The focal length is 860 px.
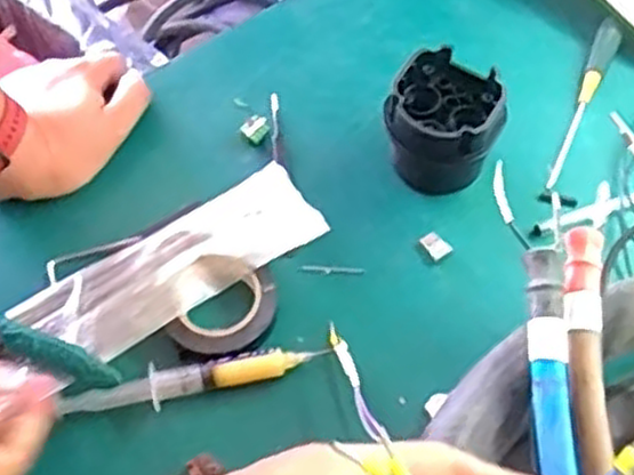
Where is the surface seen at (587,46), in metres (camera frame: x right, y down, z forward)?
(0.200, -0.141, 0.630)

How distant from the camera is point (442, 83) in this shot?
1.824 ft

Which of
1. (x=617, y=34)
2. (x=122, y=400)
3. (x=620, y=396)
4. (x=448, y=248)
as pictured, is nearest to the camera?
(x=620, y=396)

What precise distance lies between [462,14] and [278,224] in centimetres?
24.7

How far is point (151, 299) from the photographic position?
0.527m

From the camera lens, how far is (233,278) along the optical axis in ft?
1.771

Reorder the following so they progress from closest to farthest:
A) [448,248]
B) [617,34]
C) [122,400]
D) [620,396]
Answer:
[620,396], [122,400], [448,248], [617,34]

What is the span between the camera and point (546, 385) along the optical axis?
41.6cm

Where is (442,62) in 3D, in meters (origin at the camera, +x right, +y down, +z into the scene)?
(0.081, -0.113, 0.551)

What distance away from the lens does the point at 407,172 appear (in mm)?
566

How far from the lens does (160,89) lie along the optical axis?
24.70 inches

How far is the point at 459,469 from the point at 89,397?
0.297 m

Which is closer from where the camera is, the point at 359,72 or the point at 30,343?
the point at 30,343

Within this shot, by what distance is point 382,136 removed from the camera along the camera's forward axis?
60.9 centimetres

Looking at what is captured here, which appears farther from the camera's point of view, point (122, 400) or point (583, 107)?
point (583, 107)

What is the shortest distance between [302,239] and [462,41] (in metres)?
0.222

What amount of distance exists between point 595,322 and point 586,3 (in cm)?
30.6

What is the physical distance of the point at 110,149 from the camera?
1.919ft

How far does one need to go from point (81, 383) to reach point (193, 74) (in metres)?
0.251

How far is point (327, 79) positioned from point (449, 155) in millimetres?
139

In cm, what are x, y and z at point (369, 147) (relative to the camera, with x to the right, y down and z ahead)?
(3.7, -6.3, 60.6)

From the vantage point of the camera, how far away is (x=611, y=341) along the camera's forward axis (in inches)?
18.01
